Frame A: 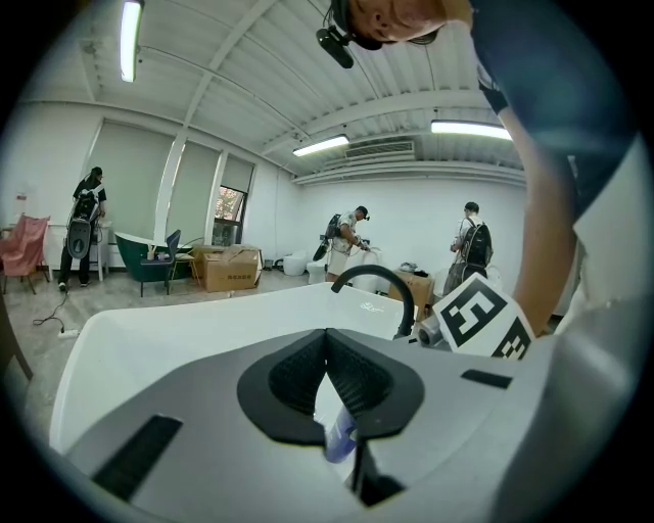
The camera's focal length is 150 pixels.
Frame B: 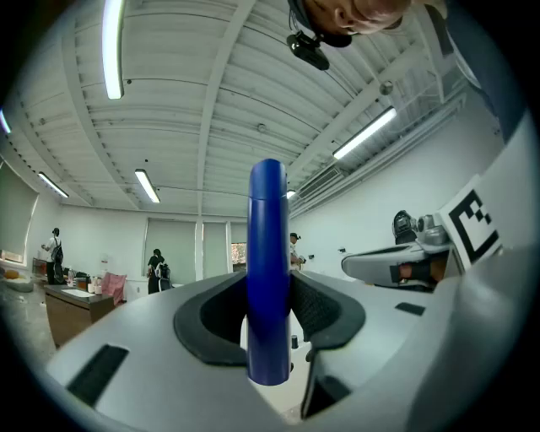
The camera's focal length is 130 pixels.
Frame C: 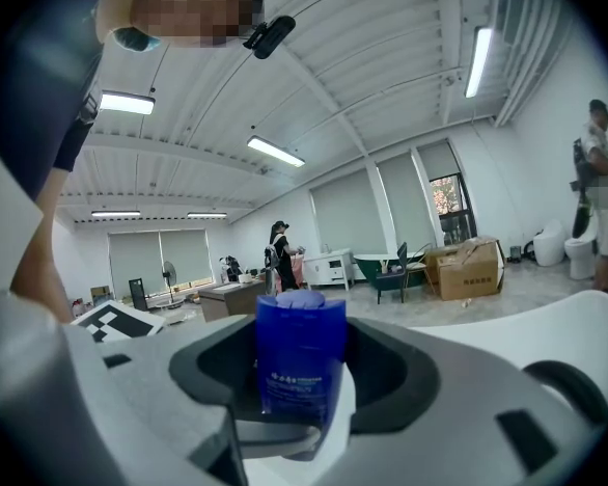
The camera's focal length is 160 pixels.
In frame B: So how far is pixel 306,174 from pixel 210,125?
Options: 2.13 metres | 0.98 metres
2.13 metres
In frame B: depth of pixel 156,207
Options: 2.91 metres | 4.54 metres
2.91 metres
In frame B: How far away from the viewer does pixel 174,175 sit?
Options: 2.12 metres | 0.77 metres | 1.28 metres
2.12 metres
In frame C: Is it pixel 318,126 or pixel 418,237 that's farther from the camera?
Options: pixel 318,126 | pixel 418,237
pixel 418,237
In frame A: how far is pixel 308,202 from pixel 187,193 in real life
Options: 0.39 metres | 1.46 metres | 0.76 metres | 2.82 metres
2.82 metres
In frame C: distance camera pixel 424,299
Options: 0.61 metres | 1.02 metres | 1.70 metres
1.70 metres
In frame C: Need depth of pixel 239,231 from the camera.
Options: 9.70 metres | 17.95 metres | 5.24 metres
5.24 metres
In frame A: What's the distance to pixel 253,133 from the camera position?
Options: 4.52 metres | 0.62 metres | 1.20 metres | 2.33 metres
2.33 metres
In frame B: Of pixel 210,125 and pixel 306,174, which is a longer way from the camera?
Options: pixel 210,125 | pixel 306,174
pixel 306,174
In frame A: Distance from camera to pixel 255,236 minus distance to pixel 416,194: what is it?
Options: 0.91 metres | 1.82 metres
0.91 metres
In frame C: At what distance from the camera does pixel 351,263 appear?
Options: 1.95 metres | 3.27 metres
3.27 metres
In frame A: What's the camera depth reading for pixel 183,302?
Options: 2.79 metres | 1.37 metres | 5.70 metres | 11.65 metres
1.37 metres
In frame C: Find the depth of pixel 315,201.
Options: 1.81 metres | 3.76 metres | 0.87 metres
3.76 metres
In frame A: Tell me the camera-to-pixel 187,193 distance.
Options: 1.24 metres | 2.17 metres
2.17 metres
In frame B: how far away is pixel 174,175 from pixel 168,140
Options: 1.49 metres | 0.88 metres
0.88 metres
